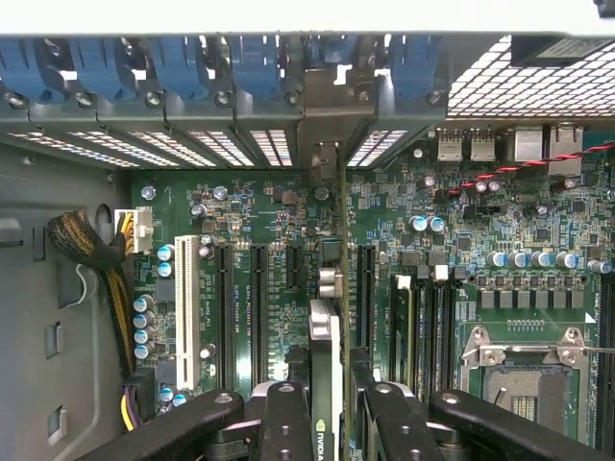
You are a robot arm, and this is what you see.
Between the dark gpu at column 326, row 384 and point column 540, row 104, which is at greater depth? Format: JSON -> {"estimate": "point column 540, row 104"}
what is distance of point column 504, row 117 to the camera
Give it in centimetres. No need to be exact. Format: JSON -> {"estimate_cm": 18}
Along the viewing direction, how far away is point column 490, row 121? Give it in centimetres. No need to be exact. Format: JSON -> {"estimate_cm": 18}
What's the range from the camera to point column 136, row 23? Give it in centimetres. No need to be exact. Format: JSON -> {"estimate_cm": 7}
